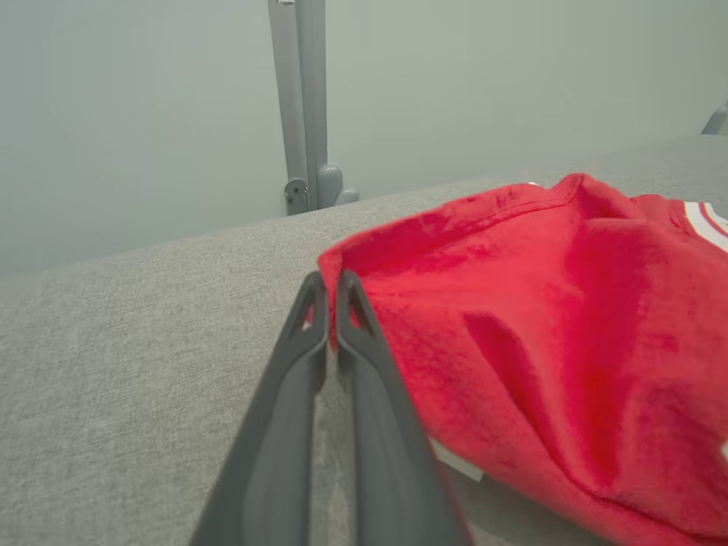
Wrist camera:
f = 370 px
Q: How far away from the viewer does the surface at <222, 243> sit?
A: 245 millimetres
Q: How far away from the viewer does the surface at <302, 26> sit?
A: 437 millimetres
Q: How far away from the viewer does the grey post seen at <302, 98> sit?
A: 496 millimetres
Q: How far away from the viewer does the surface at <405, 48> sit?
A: 507 millimetres
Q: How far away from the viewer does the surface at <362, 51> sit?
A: 485 millimetres
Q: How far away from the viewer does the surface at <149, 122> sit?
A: 423 millimetres
